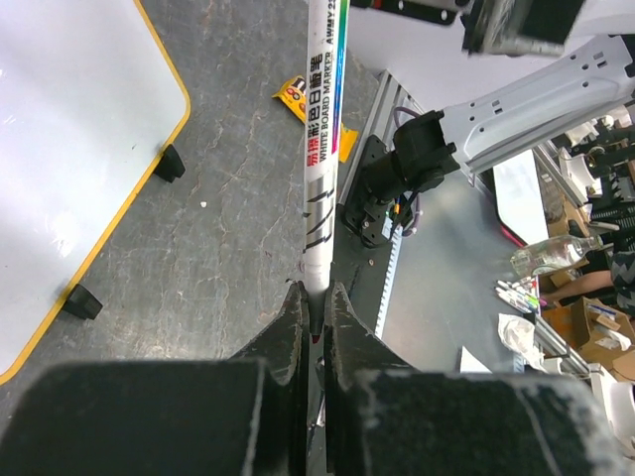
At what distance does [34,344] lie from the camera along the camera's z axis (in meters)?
0.260

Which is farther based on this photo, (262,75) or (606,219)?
(606,219)

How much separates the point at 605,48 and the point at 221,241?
16.86 inches

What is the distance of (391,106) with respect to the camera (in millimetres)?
740

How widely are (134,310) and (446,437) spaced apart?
1.131ft

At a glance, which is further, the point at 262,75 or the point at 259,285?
the point at 262,75

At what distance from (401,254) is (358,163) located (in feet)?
0.512

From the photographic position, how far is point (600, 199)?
132.18 inches

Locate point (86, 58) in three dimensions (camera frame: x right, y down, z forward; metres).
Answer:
(-0.176, -0.135, 0.286)

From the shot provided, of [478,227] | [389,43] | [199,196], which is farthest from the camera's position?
[478,227]

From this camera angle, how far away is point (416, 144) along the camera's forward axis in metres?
0.487

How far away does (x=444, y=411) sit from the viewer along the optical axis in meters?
0.032

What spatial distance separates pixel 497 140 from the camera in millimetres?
447

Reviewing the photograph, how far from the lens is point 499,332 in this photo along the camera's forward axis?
0.713 meters

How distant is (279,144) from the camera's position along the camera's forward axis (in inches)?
19.98

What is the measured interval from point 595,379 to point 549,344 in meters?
0.165

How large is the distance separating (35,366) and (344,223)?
1.210 ft

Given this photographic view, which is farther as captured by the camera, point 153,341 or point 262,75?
point 262,75

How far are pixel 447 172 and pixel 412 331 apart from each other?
0.748ft

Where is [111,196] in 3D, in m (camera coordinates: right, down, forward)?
(-0.172, -0.034, 0.314)

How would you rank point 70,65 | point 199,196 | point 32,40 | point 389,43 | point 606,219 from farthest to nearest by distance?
point 606,219 → point 389,43 → point 199,196 → point 70,65 → point 32,40

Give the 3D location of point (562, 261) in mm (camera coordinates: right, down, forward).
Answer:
(469, 44, 759)

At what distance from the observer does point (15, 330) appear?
0.248 m
